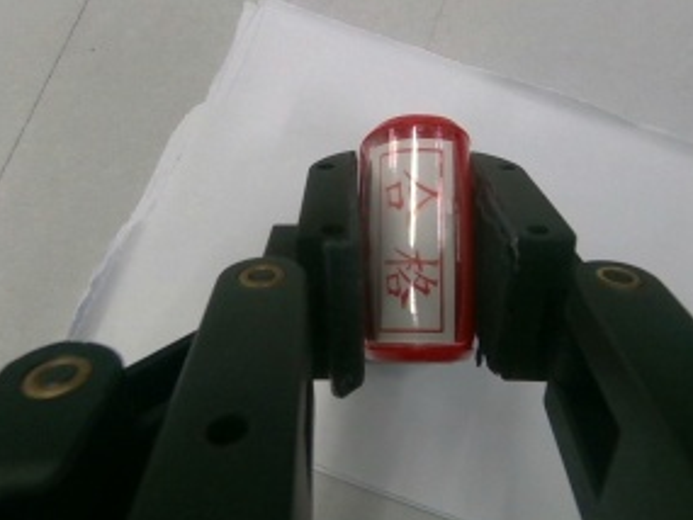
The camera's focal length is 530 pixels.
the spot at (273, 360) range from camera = 6.5cm
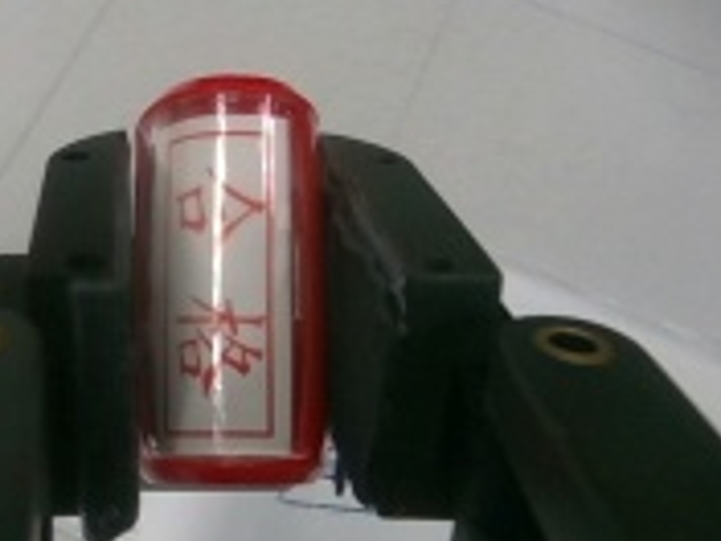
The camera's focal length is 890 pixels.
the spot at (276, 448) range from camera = 10.1cm
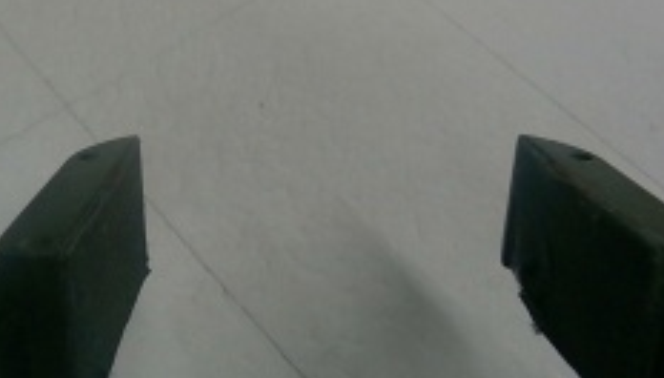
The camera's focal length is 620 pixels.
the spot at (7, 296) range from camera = 6.4cm
